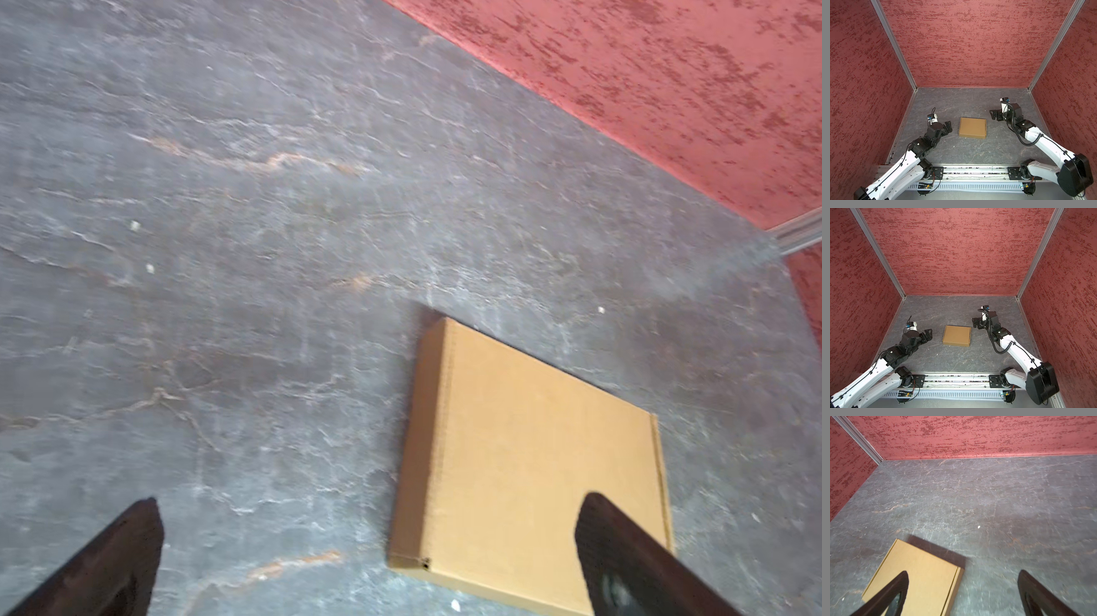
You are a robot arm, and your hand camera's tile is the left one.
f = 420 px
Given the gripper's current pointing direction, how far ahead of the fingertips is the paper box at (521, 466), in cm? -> 13.0 centimetres along the approach axis.
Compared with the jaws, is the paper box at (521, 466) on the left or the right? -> For the paper box at (521, 466), it's right.
